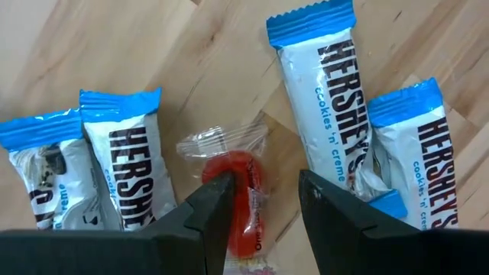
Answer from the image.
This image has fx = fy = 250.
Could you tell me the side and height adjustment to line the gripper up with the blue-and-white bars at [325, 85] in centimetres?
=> right by 1.8 cm, up by 4.3 cm
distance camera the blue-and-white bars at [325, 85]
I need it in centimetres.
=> 8.9 cm
